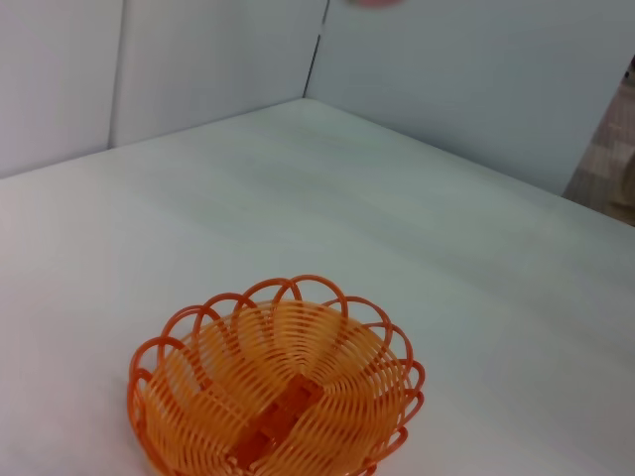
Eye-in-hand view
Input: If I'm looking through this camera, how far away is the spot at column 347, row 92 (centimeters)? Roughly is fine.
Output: The camera is separated from the spot at column 347, row 92 by 84 centimeters.
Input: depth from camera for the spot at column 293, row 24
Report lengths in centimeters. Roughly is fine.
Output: The z-distance from the camera to the spot at column 293, row 24 is 74 centimeters.
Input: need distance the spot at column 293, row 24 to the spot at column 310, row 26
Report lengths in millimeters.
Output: The spot at column 293, row 24 and the spot at column 310, row 26 are 48 millimeters apart.
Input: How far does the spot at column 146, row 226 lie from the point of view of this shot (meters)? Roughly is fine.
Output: Relative to the camera, the spot at column 146, row 226 sits at a depth of 0.45 meters.
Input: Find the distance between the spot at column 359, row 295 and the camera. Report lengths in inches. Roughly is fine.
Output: Relative to the camera, the spot at column 359, row 295 sits at a depth of 17 inches.
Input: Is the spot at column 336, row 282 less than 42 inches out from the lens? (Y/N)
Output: Y
